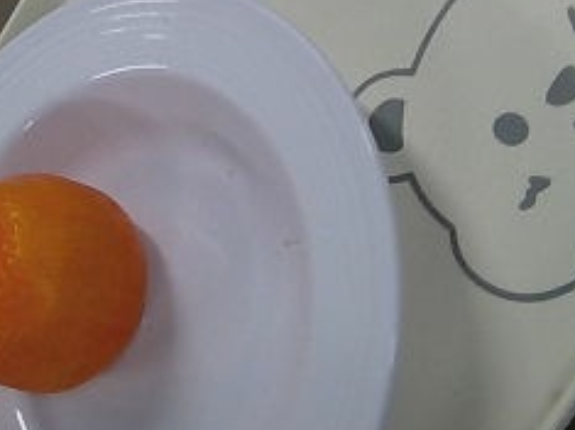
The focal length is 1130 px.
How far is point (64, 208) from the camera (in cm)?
35.8
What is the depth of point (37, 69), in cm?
40.8
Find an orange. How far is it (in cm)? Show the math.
Position in the image: (37, 260)
Edge pixels: (4, 385), (72, 181)
Span in the image = √((72 − 4)² + (385 − 181)²) = 215 px
Actual span ≈ 6.7 cm
Distance from the camera = focal length × actual span / span in the image = 1130 × 6.7 / 215 = 35.2 cm
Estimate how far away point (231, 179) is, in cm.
36.9
